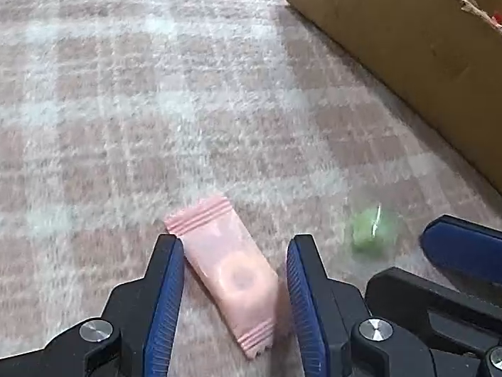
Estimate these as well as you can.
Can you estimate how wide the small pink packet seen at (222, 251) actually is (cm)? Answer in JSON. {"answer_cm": 1.9}
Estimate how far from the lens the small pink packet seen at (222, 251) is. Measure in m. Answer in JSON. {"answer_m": 0.122}
